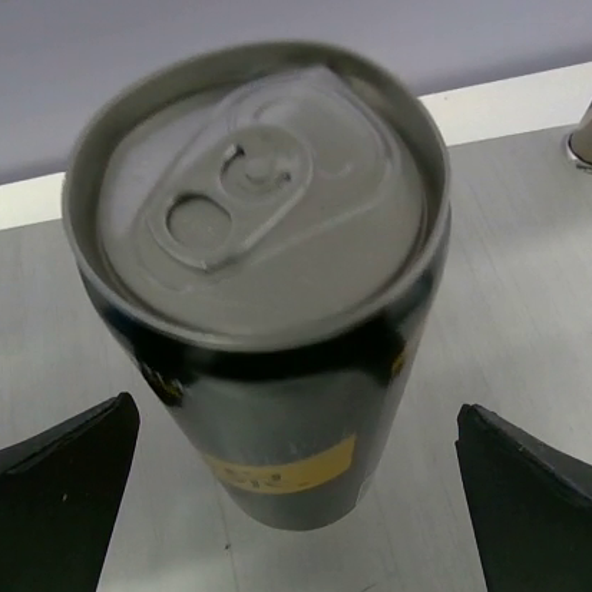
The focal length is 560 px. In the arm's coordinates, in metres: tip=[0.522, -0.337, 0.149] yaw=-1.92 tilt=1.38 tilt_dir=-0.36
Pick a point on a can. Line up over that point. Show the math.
Can: at (257, 207)
Spot straight below the gripper: (295, 414)
Error right in the image ≈ -0.006 m
Error up in the image ≈ -0.003 m
Image right, in the arm's axes = (cos(yaw), sin(yaw)) = (cos(-1.92), sin(-1.92)) = (-0.342, -0.940)
Image up, in the arm's axes = (-sin(yaw), cos(yaw)) = (0.940, -0.342)
Move = error right * image right + error up * image up = -0.006 * (-0.342, -0.940) + (-0.003) * (0.940, -0.342) = (-0.001, 0.007) m
New position = tip + move = (0.522, -0.337) + (-0.001, 0.007) = (0.521, -0.330) m
Distance to move = sqrt((-0.001)^2 + 0.007^2) = 0.007 m
Lined up before the move (within 0.02 m)? 0.007 < 0.02, so yes
